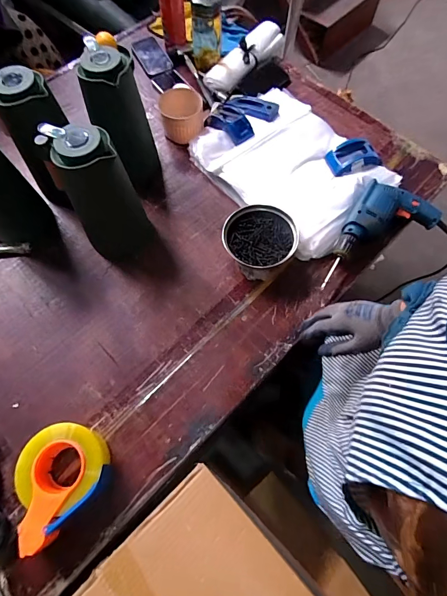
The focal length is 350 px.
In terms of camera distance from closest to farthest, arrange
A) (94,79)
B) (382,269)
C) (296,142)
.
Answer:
(94,79) → (296,142) → (382,269)

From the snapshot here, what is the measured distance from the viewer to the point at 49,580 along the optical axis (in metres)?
0.54

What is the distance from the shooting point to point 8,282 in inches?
28.57

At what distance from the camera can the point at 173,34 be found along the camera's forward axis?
1002 mm

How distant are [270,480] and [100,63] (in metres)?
0.99

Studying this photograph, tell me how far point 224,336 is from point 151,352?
0.14 metres

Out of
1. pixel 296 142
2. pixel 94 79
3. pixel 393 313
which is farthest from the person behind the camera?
pixel 296 142

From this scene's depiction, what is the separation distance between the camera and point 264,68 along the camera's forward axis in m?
1.00

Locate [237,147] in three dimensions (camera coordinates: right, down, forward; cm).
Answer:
(3.4, -36.6, 84.8)

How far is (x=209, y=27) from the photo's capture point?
104.3cm

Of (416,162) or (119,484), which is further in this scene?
(416,162)

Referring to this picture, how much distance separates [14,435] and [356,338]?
59.9 cm

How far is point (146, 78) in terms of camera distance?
987 millimetres

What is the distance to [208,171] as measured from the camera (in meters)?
0.83

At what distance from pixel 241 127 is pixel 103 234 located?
1.369 ft

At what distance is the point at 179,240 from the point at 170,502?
504mm

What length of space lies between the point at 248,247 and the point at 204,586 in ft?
1.91

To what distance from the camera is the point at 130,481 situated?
0.59 metres

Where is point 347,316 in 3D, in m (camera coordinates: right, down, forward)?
(0.189, 0.028, 0.532)

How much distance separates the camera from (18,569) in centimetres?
54.1

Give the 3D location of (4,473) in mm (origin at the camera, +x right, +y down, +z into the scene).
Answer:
(-370, 296, 591)

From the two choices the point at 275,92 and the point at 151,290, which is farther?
the point at 275,92
